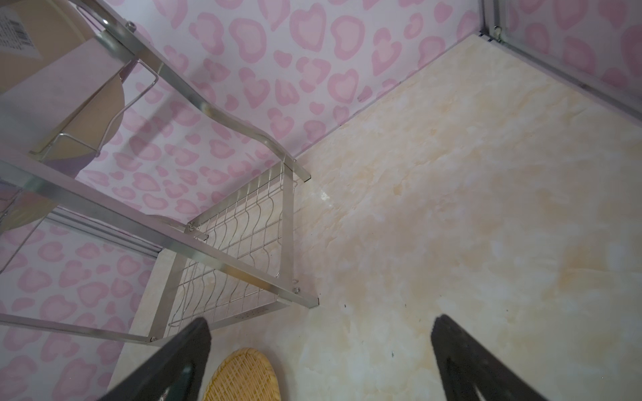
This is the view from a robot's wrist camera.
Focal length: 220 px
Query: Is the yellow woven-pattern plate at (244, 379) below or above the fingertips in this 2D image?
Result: Below.
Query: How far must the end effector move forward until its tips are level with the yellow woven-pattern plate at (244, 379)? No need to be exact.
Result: 13 centimeters.
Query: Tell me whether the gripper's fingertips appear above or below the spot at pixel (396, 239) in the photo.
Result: Below.
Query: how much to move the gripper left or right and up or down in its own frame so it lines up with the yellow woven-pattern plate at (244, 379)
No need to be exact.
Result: 12 centimeters to the left, 30 centimeters down.
